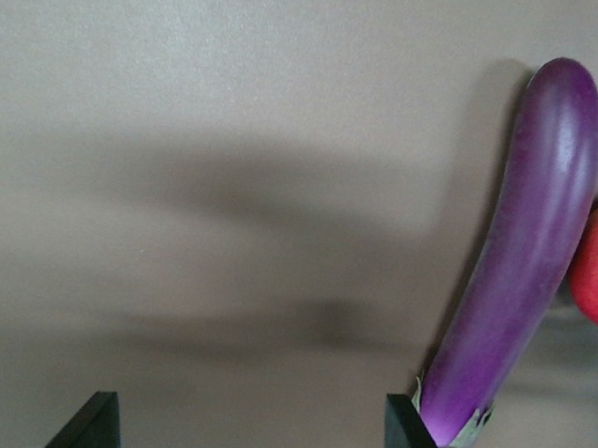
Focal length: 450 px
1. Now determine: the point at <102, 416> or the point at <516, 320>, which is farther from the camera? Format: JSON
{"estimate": "point at <516, 320>"}
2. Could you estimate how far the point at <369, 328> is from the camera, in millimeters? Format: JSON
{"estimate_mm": 249}
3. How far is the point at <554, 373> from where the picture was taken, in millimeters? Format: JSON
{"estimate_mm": 277}
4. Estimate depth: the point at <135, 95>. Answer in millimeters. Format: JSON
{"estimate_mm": 201}
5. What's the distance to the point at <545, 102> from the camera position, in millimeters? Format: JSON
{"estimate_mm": 206}
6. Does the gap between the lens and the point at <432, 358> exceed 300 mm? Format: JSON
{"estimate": false}
